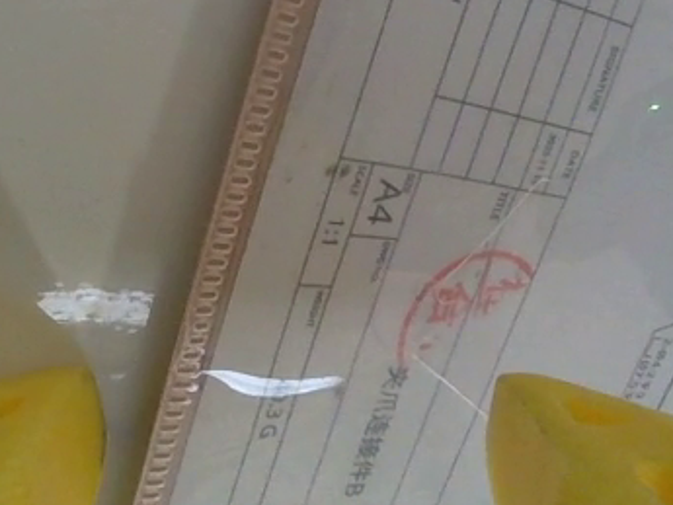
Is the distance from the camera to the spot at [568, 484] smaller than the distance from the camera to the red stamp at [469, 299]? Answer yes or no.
yes
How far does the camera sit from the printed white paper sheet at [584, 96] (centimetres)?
Looks like 10.7 centimetres.
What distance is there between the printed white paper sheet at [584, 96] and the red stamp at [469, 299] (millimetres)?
It's about 33 millimetres.
